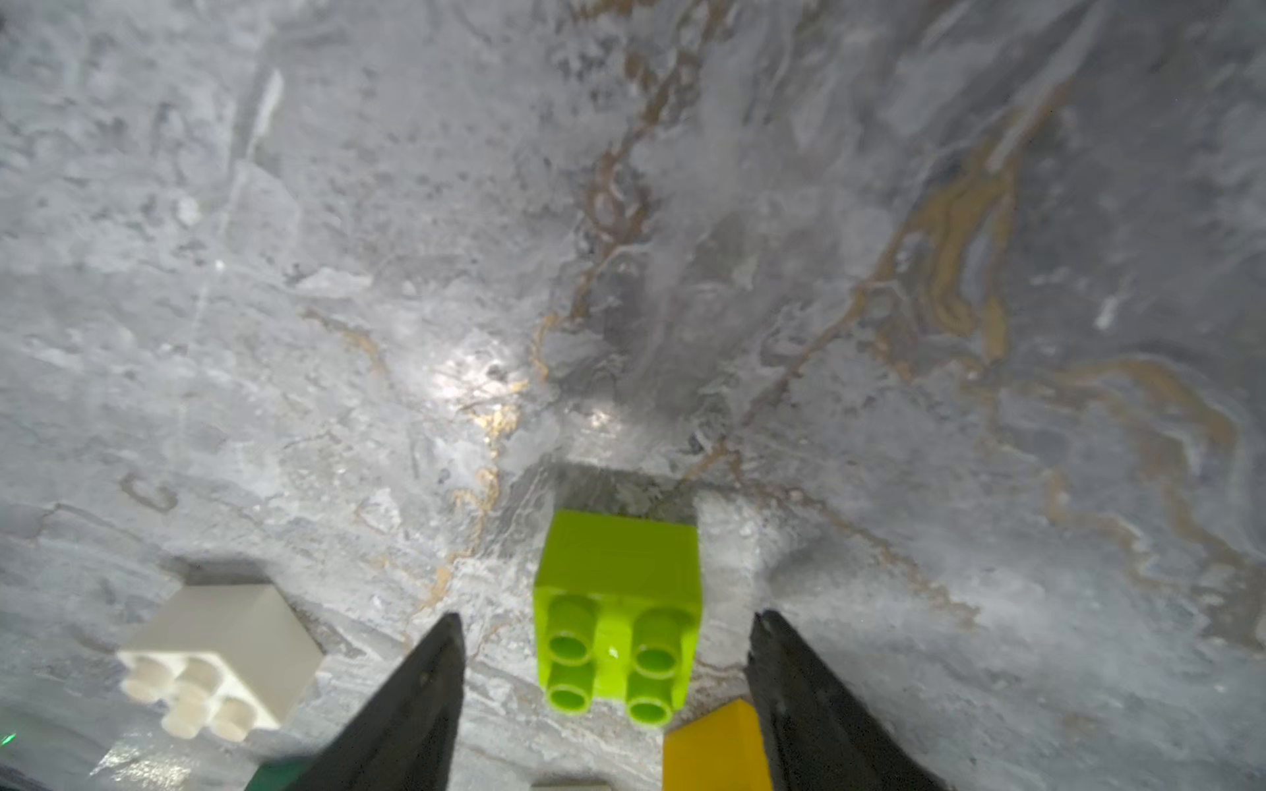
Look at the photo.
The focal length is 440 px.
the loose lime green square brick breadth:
3.1 centimeters.
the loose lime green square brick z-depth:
8.0 centimeters.
